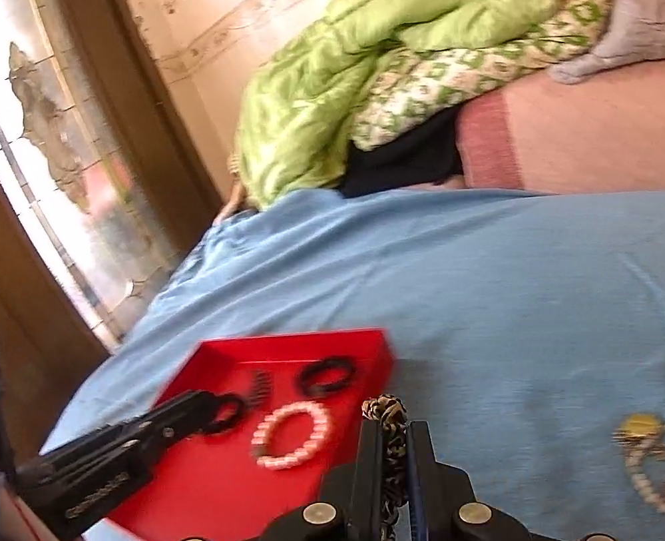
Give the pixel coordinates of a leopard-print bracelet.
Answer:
[389,420]

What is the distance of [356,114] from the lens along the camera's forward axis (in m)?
0.74

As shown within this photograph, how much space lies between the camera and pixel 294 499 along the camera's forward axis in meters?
0.26

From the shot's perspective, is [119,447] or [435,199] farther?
[435,199]

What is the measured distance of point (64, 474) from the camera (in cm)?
13.5

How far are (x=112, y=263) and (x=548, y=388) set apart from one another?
3.631ft

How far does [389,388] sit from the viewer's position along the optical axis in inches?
12.98

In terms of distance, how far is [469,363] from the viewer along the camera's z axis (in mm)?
315

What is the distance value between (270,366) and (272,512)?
0.587 ft

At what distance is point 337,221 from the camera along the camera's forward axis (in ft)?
2.06

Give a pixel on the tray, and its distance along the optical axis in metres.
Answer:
[209,494], 0.293 metres

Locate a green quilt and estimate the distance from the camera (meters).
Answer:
(395, 67), 0.682 meters

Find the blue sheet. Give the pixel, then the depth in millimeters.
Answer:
(528,280), 375 millimeters

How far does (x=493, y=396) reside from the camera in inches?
10.81

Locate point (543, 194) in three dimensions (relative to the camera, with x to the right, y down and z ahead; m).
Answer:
(0.315, -0.125, 0.556)

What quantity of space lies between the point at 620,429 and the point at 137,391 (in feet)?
1.76

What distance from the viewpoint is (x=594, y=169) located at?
0.49 metres

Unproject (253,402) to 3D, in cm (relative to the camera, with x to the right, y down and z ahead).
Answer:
(-7.8, 12.2, 37.0)

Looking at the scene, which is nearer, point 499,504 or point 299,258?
point 499,504

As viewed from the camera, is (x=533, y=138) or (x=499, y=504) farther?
(x=533, y=138)

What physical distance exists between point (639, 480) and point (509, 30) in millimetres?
599

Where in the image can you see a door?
[29, 134]
